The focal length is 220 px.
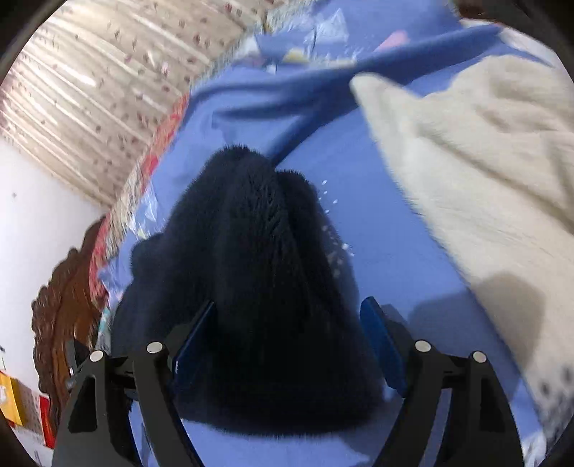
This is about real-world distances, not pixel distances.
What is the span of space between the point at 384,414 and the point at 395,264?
9.5 cm

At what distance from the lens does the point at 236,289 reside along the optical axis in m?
0.115

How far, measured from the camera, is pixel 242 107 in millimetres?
262

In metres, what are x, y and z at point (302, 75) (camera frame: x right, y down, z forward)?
(0.017, -0.198, 0.202)

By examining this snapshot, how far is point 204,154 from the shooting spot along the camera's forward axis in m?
0.337

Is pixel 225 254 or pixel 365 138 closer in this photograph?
pixel 225 254

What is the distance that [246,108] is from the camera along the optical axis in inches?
10.31

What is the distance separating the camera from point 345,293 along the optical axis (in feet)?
0.492

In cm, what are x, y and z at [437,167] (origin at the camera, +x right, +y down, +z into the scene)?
(9.3, -4.9, 10.8)

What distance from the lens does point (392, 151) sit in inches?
5.52

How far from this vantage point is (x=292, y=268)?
0.125m

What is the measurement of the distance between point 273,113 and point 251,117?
0.124ft

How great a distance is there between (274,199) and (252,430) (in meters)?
0.136

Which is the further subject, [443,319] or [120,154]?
[120,154]

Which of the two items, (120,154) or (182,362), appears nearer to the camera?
(182,362)

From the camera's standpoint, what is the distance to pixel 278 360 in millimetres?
101

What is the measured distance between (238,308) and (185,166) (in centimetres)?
35.6
